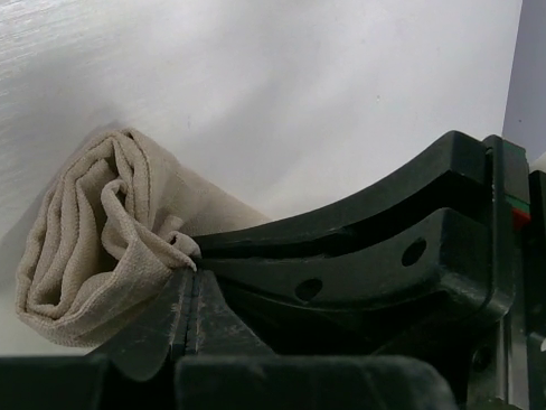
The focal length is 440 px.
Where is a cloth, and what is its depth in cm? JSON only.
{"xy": [123, 210], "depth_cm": 14.2}
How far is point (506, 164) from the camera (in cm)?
11.3
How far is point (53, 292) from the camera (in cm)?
14.2
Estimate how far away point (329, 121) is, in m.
0.263
